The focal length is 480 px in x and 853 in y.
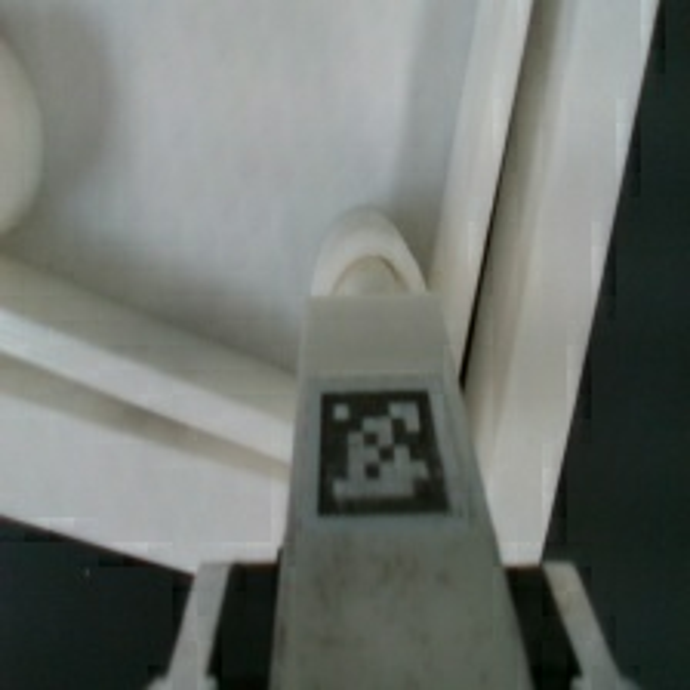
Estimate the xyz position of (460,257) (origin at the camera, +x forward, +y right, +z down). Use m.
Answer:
(0.136, 0.031, -0.013)

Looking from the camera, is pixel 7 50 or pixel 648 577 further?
pixel 648 577

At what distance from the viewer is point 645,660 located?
0.184 metres

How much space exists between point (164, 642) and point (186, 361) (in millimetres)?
67

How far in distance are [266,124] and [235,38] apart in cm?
1.5

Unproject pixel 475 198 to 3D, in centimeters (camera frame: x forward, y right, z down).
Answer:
(13.3, 3.4, -2.2)

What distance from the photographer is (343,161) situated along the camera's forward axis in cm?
14.5

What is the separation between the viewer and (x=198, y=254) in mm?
146

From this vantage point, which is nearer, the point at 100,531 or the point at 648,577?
the point at 100,531

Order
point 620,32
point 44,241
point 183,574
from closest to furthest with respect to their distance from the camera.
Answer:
point 620,32
point 44,241
point 183,574

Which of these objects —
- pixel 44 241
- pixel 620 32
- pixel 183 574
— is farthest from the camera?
pixel 183 574

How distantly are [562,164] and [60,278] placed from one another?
14.1 cm

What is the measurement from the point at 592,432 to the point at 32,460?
0.560ft

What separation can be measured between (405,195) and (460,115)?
2.1cm

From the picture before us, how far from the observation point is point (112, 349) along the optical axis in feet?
0.417

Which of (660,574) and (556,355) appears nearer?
(556,355)

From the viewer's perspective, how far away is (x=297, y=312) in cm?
15.0

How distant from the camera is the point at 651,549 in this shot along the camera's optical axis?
0.177m

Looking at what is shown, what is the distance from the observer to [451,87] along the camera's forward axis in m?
0.144

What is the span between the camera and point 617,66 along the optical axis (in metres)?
0.121

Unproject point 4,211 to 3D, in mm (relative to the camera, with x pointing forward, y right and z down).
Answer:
(133, -94, -20)

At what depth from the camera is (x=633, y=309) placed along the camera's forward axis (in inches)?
6.34
